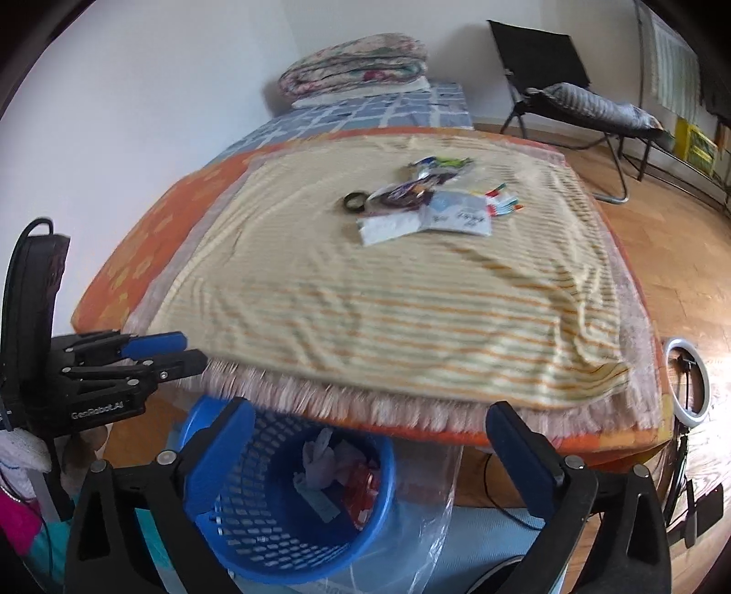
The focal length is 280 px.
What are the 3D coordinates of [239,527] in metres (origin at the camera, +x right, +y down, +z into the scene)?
(-0.161, 0.264, 0.252)

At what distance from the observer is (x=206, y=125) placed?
82.9 cm

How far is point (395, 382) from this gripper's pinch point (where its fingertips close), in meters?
0.076

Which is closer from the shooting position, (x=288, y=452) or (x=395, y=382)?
(x=395, y=382)

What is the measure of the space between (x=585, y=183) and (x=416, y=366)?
1.317m

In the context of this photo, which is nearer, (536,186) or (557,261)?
(557,261)

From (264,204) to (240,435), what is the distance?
387 millimetres

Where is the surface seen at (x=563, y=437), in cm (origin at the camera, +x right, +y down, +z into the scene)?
(14.7, 9.0, 15.9)

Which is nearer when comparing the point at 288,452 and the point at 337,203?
the point at 337,203

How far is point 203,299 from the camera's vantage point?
294mm

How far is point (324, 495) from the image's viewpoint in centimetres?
40.7

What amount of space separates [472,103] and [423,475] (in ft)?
6.372

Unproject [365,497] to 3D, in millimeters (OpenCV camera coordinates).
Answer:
(-2, 216, 290)

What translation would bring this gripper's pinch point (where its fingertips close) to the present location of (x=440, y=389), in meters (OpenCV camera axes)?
(0.051, 0.015, 0.063)

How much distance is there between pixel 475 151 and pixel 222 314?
462mm

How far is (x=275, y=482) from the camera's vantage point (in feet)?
1.362

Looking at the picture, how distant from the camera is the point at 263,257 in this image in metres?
0.312

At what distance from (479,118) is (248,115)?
1.394 meters

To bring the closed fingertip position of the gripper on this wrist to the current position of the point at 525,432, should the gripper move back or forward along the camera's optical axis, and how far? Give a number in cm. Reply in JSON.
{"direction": "back", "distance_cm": 5.1}

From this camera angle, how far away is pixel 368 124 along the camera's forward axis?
68.8 cm

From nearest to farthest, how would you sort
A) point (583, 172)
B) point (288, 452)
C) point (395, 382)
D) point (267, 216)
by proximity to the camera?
point (395, 382), point (267, 216), point (288, 452), point (583, 172)

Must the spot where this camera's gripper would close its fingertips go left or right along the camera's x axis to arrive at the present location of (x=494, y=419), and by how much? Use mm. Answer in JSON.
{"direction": "right", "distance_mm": 47}

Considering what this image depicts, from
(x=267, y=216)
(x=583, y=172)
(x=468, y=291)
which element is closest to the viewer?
(x=468, y=291)

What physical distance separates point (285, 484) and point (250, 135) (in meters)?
1.343

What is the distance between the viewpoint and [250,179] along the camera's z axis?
46.7 centimetres

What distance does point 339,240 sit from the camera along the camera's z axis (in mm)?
304

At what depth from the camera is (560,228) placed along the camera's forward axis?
0.885 feet
